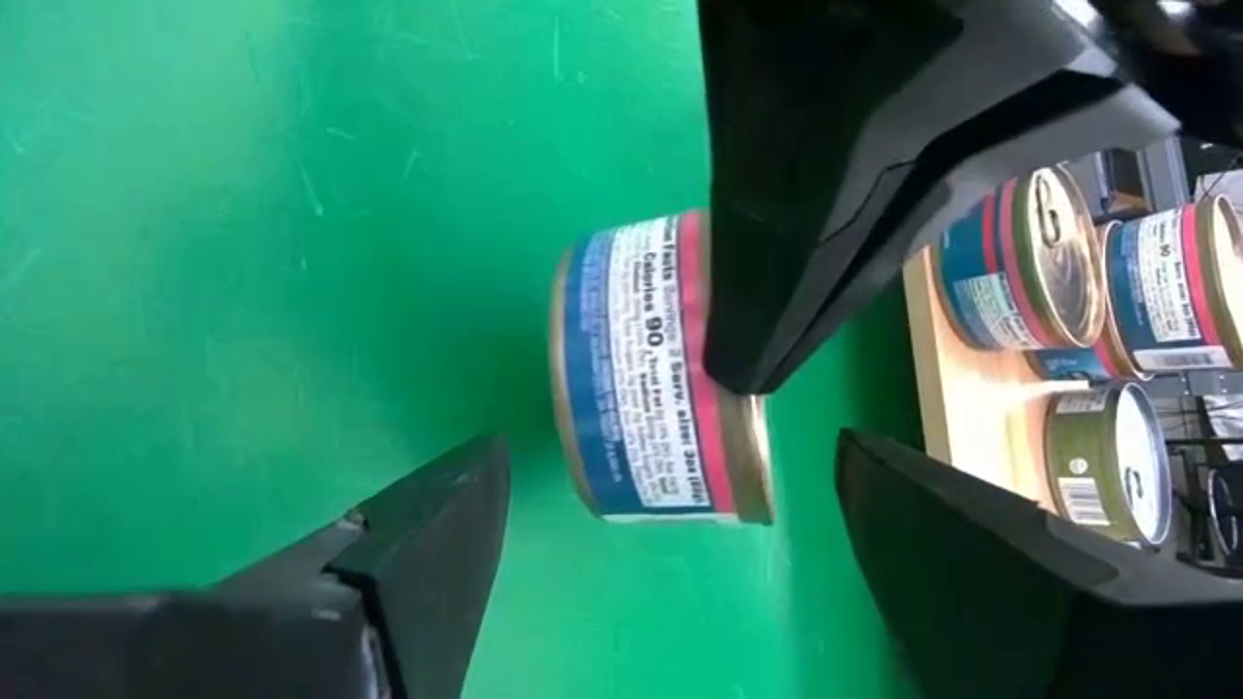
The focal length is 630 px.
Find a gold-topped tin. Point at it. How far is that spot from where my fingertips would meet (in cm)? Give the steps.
Where the fingertips would meet: pixel (682, 456), depth ≈ 10.9 cm
Gold-topped tin: pixel (651, 369), depth ≈ 13.1 cm
Forward = object depth - fingertip depth = 13.1 - 10.9 = 2.2 cm
Right of the fingertips ≈ -0.4 cm
Down from the fingertips ≈ -1.4 cm
Distance = √(forward² + right² + down²) = √(2.2² + (-0.4)² + (-1.4)²) = 2.6 cm
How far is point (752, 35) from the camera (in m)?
0.10
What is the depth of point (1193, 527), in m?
2.79
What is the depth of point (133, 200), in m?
0.15
